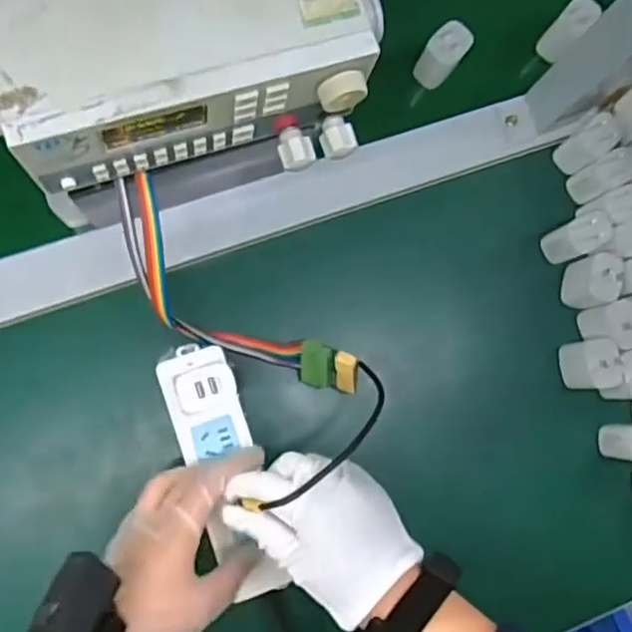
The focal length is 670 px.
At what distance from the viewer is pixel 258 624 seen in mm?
565

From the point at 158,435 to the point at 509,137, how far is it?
0.403 meters

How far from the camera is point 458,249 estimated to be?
0.610 metres

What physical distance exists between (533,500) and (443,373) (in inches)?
5.12

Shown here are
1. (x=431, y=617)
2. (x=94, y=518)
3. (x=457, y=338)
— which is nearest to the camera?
(x=431, y=617)

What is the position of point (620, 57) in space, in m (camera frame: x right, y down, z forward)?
(0.225, -0.191, 0.494)

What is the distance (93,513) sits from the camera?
54.0 cm

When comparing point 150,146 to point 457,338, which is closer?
point 150,146

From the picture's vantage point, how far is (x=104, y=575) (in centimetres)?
38.3

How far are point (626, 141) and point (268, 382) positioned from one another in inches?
14.63

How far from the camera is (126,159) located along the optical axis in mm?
419

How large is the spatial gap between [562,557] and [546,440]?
9.6cm

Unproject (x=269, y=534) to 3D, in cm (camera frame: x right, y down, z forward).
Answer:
(-2.9, 13.9, 42.5)

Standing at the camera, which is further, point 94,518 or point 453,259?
point 453,259

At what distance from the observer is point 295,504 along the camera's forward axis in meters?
0.418

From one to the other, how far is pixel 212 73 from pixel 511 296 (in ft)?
1.136

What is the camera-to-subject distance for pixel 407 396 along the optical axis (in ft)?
1.892

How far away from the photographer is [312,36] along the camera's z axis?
38.8 cm

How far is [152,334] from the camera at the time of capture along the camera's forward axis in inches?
21.47

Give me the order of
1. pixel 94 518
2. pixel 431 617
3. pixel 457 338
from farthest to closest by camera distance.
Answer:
pixel 457 338 → pixel 94 518 → pixel 431 617

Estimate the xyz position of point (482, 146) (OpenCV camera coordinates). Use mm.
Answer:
(151, -154, 605)

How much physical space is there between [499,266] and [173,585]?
38.2cm

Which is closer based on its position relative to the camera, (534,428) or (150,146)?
(150,146)
